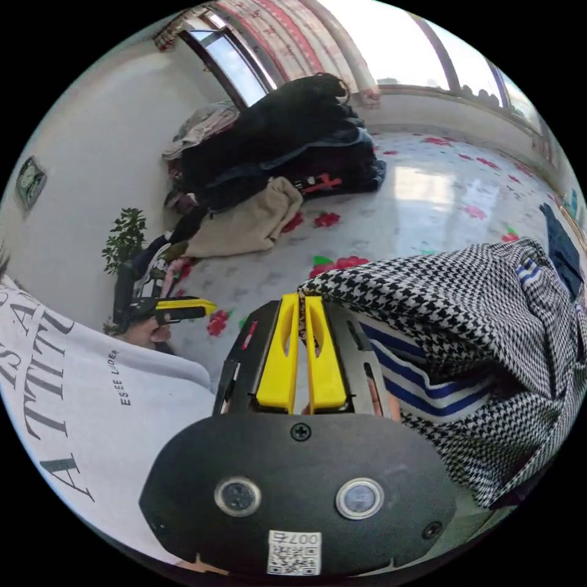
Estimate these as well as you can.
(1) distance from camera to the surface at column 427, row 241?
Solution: Approx. 32.2 cm.
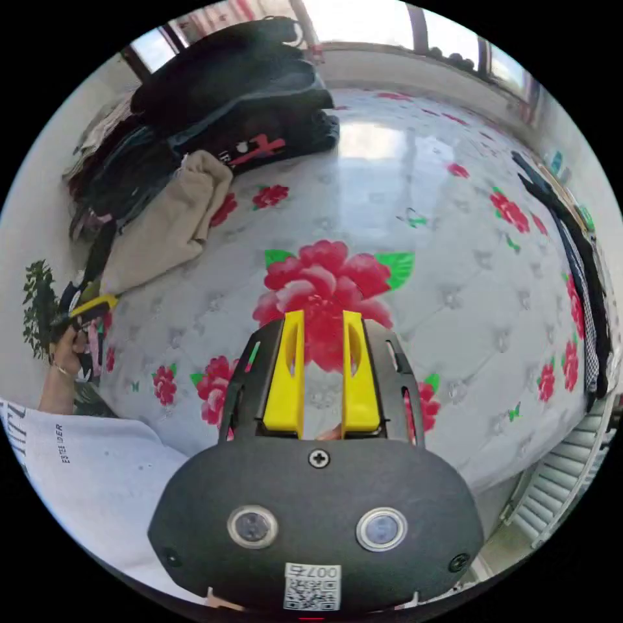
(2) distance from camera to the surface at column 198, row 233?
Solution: Approx. 31.9 cm.
